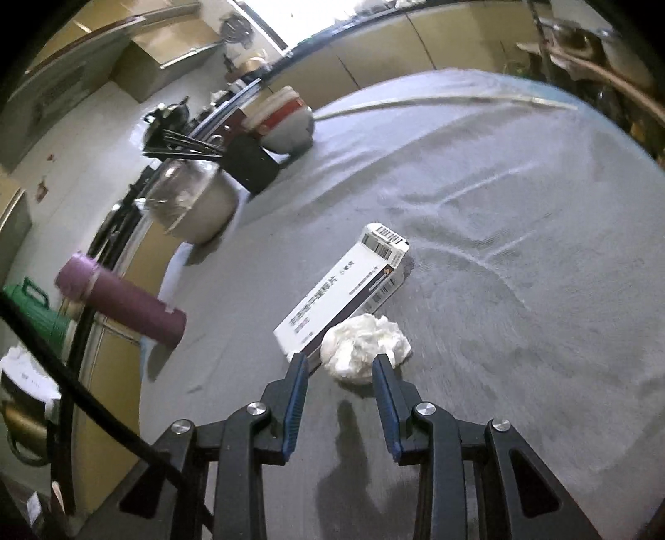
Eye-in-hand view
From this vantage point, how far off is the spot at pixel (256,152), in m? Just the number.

0.367

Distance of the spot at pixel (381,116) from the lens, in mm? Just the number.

328

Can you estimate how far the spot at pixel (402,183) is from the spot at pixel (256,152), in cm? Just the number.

27.5

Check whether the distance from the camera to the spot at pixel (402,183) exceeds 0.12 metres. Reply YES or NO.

YES

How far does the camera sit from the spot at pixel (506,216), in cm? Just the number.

15.6

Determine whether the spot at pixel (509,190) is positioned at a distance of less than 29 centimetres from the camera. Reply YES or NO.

YES

